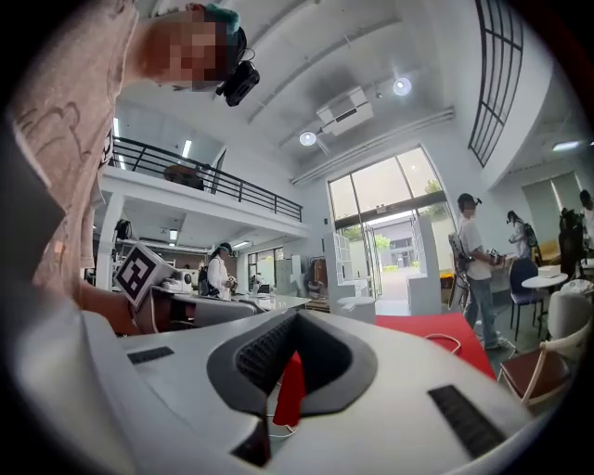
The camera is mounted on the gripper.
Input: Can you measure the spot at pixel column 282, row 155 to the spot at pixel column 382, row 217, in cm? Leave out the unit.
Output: 393.3
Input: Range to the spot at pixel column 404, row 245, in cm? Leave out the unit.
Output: 313.1
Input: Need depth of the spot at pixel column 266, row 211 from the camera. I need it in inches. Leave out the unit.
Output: 137.9
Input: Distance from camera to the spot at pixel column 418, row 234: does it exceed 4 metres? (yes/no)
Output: no
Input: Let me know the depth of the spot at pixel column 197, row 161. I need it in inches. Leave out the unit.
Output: 94.7
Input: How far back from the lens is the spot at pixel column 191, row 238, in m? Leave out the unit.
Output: 4.166
